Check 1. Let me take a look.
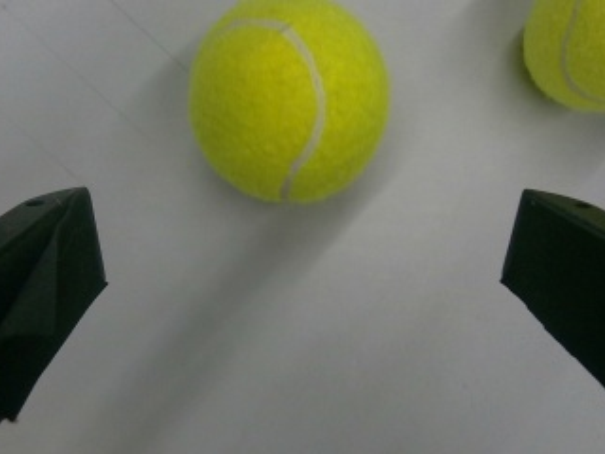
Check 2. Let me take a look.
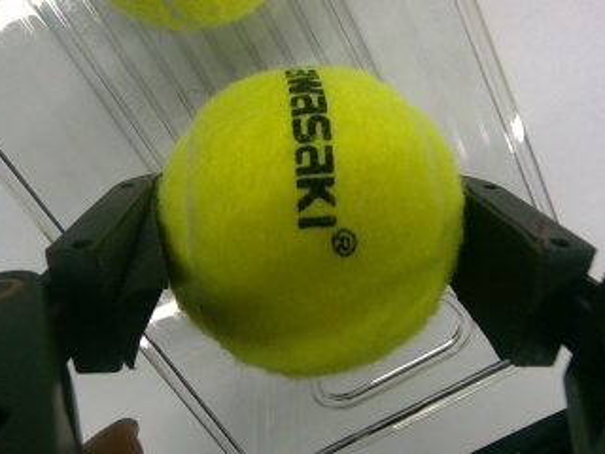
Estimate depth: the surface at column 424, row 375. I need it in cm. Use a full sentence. The surface at column 424, row 375 sits 20.0 cm from the camera.
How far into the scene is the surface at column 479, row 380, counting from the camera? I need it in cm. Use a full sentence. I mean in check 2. The camera sees the surface at column 479, row 380 at a depth of 20.4 cm.
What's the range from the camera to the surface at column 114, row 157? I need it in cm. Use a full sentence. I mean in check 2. The z-distance from the camera to the surface at column 114, row 157 is 15.1 cm.
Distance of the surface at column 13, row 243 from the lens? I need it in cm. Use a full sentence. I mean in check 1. The depth of the surface at column 13, row 243 is 6.0 cm.
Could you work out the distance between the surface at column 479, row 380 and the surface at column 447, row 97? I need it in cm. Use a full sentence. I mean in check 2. As the crow flies, the surface at column 479, row 380 to the surface at column 447, row 97 is 13.7 cm.
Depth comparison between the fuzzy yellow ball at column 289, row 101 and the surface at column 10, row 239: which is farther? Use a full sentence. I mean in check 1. In terms of distance to the camera, between the fuzzy yellow ball at column 289, row 101 and the surface at column 10, row 239 the larger belongs to the fuzzy yellow ball at column 289, row 101.
